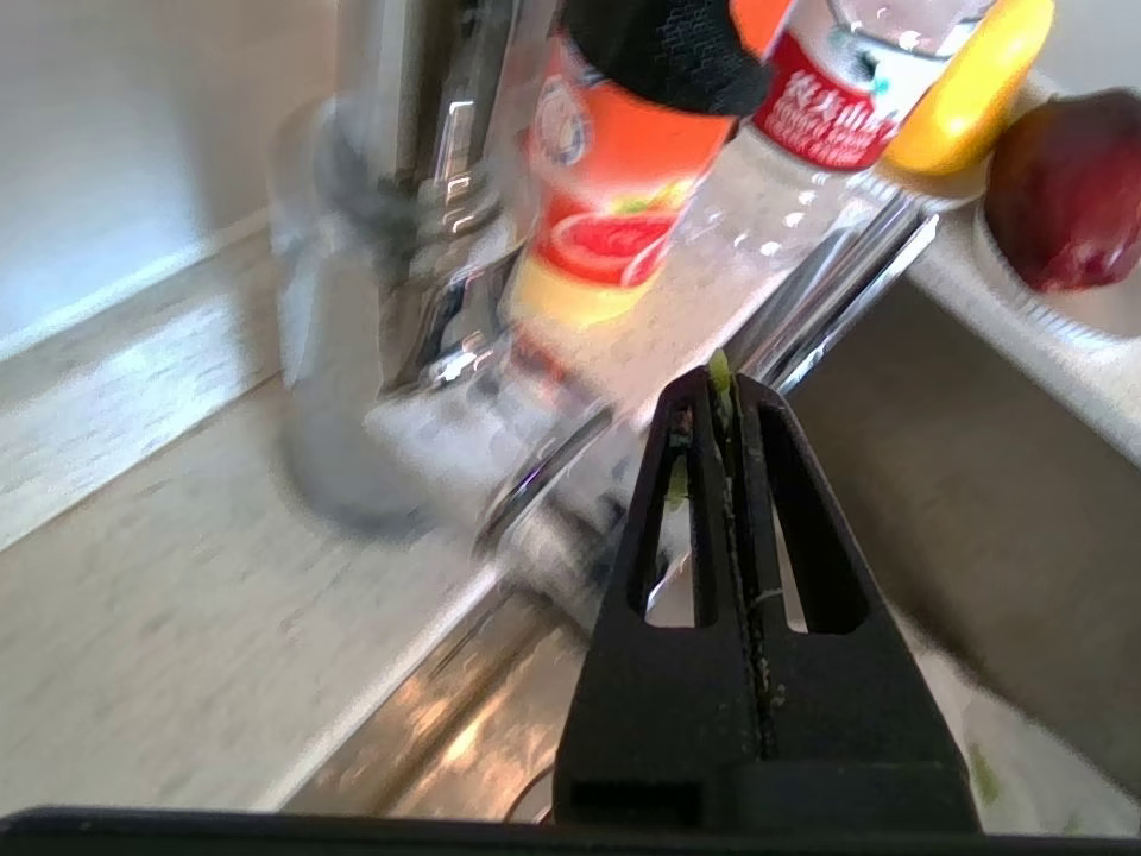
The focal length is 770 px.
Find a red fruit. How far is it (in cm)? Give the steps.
Location: (1076, 189)
Opposite edges: (1060, 99), (1093, 288)
Size in the image = sqrt((1093 - 1060)**2 + (288 - 99)**2) = 192 px
Real size ~ 9.5 cm
Distance from the camera = focal length * real size / size in the image = 770 * 9.5 / 192 = 38.1 cm
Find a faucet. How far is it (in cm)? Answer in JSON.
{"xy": [360, 357], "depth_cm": 16.9}
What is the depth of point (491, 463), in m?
0.176
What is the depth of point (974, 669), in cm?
51.9
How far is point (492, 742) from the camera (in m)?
0.406
